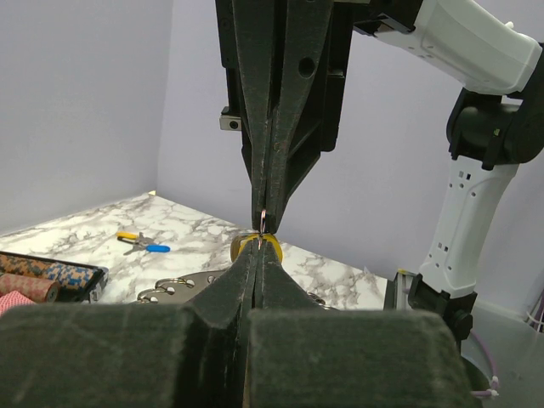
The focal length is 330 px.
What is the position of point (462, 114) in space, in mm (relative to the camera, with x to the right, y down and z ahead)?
(233, -116, 408)

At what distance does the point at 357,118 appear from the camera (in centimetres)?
77.6

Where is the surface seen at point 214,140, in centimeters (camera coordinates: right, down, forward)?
(-16.5, -18.6, 92.0)

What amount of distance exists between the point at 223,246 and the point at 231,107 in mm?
582

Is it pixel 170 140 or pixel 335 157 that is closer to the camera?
pixel 335 157

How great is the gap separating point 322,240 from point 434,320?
0.863 meters

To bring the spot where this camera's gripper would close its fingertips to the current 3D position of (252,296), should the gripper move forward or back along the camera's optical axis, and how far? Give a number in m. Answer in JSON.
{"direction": "back", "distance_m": 0.062}

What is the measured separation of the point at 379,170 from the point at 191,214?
1.644 ft

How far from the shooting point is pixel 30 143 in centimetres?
63.4

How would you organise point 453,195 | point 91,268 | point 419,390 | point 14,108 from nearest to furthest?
point 419,390, point 453,195, point 91,268, point 14,108

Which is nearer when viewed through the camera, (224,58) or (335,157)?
(224,58)

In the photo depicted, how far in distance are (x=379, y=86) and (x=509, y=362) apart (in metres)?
0.598

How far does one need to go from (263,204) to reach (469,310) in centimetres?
45.8

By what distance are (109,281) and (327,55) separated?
0.544 meters

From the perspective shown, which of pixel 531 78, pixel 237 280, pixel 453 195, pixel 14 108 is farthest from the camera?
pixel 14 108

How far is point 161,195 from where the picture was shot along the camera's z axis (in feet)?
3.391

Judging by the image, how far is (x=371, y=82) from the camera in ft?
2.444

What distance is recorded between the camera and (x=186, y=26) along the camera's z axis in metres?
0.864

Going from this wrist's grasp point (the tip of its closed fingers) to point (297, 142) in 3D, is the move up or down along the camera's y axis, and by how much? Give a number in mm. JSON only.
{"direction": "up", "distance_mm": 53}

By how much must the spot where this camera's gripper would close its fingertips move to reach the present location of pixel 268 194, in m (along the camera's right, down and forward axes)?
(0.003, -0.025, 0.012)

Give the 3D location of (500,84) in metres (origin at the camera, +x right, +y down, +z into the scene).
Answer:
(0.239, -0.131, 0.348)

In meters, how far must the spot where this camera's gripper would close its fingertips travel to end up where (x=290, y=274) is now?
0.584

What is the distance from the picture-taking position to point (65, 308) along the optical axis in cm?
3.4

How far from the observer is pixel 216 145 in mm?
923

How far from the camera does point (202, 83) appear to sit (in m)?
0.889

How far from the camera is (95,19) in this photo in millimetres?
676

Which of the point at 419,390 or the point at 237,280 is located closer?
the point at 419,390
